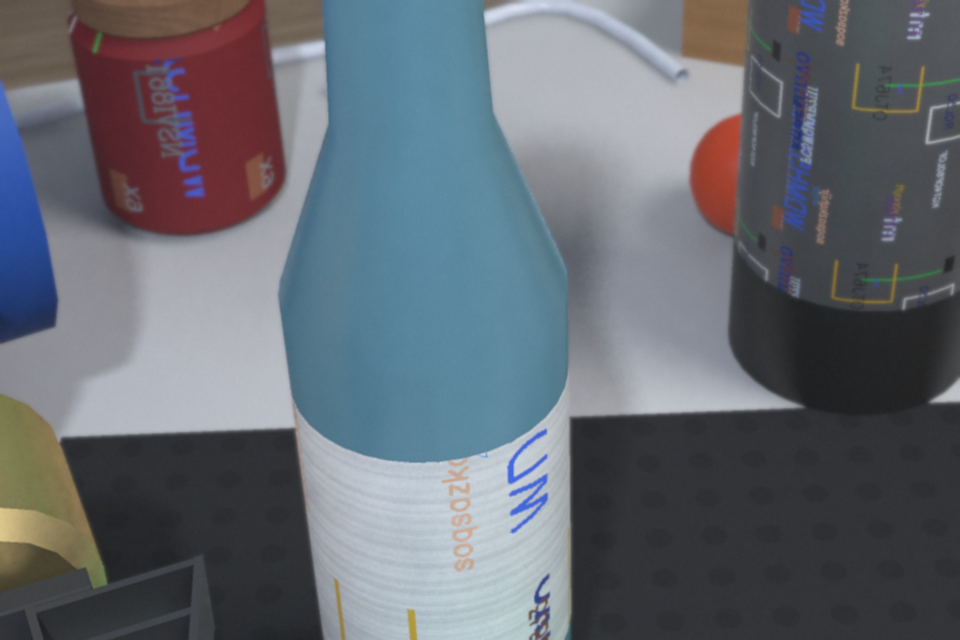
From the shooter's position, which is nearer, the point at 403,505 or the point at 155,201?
the point at 403,505

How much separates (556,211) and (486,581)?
26.8 centimetres

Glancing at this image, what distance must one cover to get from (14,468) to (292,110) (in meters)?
0.37

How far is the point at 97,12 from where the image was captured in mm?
569

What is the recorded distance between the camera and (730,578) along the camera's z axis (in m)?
0.48

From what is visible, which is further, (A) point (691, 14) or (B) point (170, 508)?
(A) point (691, 14)

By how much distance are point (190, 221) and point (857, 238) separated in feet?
0.78

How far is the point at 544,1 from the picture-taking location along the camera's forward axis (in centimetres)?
73.9

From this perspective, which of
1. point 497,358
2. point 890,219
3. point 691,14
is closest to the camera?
point 497,358

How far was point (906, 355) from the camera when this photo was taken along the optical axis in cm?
52.0

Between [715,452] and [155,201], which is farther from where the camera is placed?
[155,201]

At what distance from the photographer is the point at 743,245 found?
1.733 ft

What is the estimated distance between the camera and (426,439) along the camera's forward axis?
1.145 ft

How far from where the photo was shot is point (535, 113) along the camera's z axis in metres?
0.68

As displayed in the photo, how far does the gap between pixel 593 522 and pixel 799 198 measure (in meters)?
0.11

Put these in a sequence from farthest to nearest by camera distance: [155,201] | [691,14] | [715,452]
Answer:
1. [691,14]
2. [155,201]
3. [715,452]

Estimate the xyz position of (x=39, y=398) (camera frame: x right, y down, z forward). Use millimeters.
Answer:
(-139, 25, 554)

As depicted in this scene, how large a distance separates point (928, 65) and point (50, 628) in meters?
0.27

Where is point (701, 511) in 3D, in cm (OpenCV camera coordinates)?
(6.3, 5.5, 50.2)

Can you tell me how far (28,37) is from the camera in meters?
2.05

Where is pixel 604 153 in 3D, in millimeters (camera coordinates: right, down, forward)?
(47, -62, 655)

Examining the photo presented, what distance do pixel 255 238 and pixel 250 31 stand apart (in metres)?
0.07

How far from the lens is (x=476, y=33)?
0.32 metres
